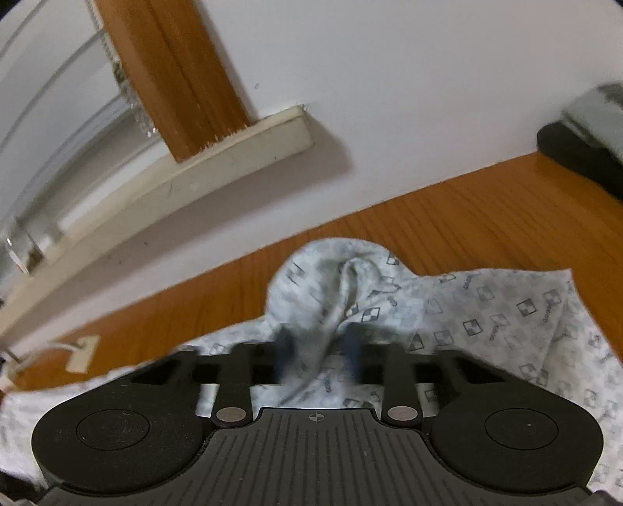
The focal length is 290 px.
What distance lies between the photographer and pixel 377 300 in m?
0.168

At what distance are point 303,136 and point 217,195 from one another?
97 mm

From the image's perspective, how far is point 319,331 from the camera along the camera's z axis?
15.9 cm

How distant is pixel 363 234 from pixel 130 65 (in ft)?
0.772

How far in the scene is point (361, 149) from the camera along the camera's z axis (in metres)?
0.233

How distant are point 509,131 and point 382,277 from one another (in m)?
0.224

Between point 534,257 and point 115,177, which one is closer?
point 534,257

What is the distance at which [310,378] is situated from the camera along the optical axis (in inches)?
5.95

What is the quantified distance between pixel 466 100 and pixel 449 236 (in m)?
0.132

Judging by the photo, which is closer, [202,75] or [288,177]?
[202,75]

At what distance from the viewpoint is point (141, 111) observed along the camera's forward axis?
205mm

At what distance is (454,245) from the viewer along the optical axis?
0.202 m

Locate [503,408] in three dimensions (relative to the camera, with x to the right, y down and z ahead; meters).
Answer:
(0.042, 0.033, 0.050)

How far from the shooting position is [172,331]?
0.801 feet

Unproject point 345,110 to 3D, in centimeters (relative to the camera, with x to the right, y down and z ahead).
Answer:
(2.1, -12.0, 21.1)

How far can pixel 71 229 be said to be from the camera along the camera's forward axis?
29.4 centimetres

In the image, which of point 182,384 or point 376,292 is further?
point 376,292

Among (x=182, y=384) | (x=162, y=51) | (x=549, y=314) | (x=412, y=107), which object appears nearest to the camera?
(x=182, y=384)

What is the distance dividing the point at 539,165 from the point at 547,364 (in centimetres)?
22.5

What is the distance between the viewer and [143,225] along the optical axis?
0.197m

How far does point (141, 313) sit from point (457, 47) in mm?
417

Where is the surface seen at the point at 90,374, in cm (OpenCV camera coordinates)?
(-26.4, 13.0, 24.2)

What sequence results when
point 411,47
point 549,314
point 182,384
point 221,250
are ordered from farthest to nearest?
point 221,250, point 411,47, point 549,314, point 182,384
